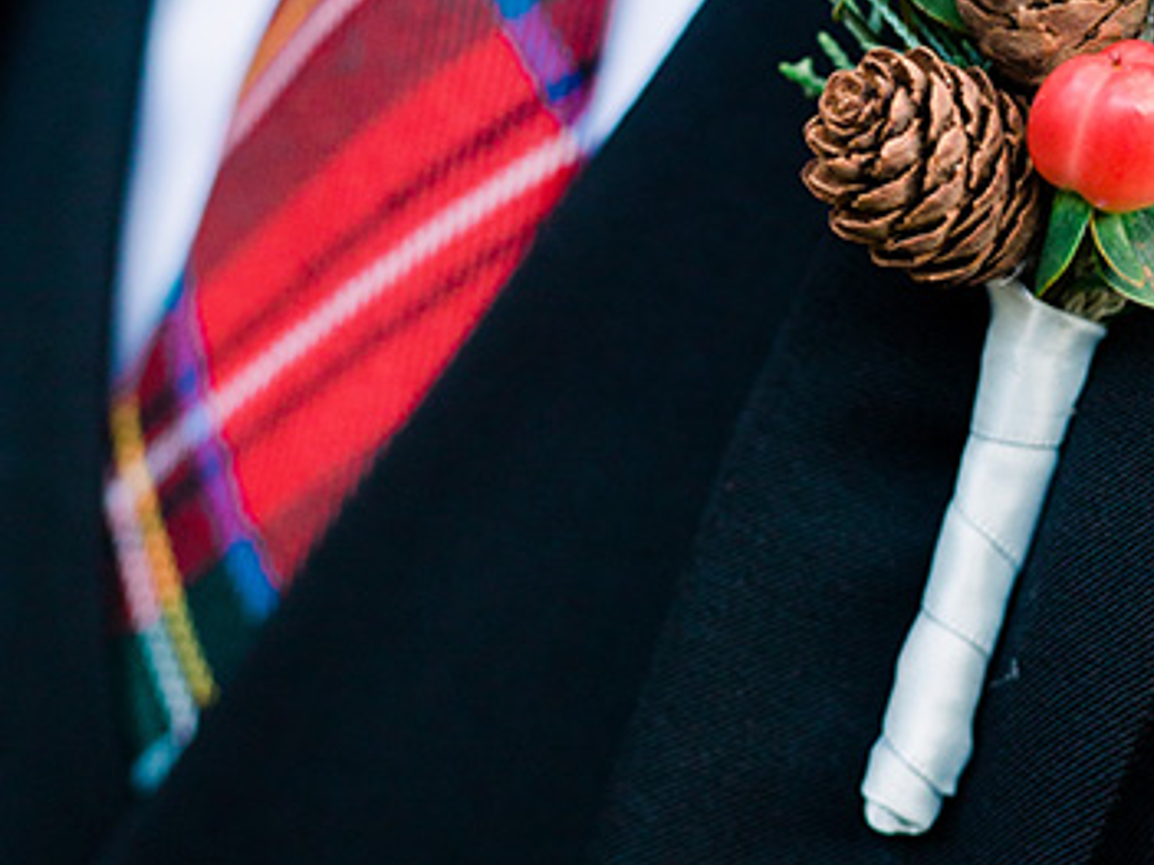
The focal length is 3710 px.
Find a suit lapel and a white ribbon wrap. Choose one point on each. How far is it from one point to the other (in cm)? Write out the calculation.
Suit lapel: pixel (836, 475), depth ~ 36.8 cm
White ribbon wrap: pixel (978, 554), depth ~ 35.3 cm
Difference across the image ~ 1.5 cm
Depth difference = 36.8 - 35.3 = 1.5 cm
Distance = sqrt(difference across the image**2 + depth difference**2) = sqrt(1.5**2 + 1.5**2) = 2.1 cm
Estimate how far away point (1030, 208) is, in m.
0.345
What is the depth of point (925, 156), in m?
0.333
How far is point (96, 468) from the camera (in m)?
0.428
